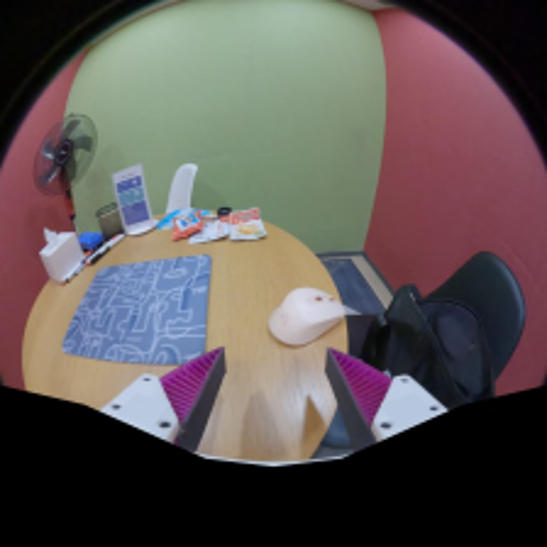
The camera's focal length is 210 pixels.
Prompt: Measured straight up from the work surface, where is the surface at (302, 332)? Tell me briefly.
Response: Measured up from the work surface, the surface at (302, 332) is at 0.9 inches.

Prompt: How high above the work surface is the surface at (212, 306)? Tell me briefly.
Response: Relative to the work surface, the height of the surface at (212, 306) is 0.0 inches.

